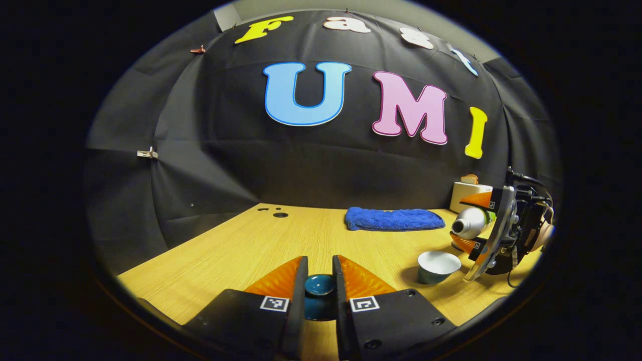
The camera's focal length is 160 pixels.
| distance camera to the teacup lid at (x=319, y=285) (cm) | 10 |
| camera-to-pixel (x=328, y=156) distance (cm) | 62 |
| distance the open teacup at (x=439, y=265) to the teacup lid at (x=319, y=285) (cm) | 23 |
